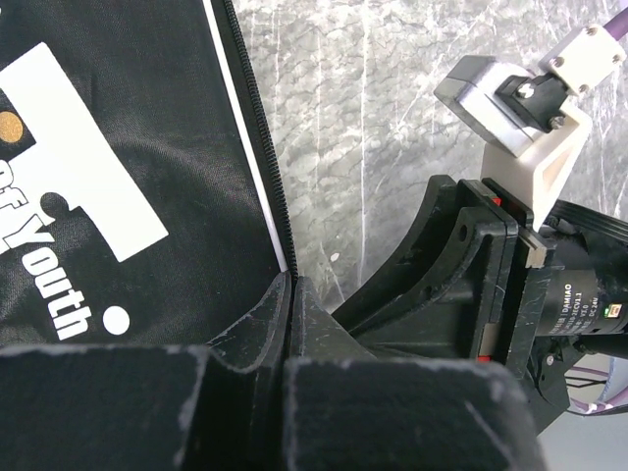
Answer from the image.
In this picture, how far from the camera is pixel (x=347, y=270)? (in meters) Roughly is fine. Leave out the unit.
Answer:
0.30
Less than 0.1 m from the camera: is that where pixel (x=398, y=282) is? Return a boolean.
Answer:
false
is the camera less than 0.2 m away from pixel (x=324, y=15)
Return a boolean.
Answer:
false
